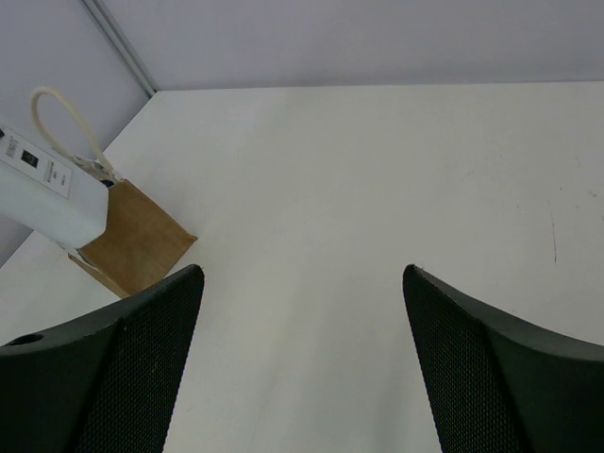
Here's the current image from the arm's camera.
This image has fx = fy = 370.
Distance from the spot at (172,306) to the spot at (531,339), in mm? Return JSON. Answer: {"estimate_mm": 98}
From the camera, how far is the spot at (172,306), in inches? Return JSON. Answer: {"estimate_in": 4.6}
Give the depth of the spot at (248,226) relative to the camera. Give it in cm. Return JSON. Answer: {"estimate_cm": 57.1}
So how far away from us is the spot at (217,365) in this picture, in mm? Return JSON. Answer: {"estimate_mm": 451}
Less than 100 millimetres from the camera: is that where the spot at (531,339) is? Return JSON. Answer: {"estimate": true}
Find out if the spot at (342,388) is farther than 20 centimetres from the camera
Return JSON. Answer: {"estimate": true}
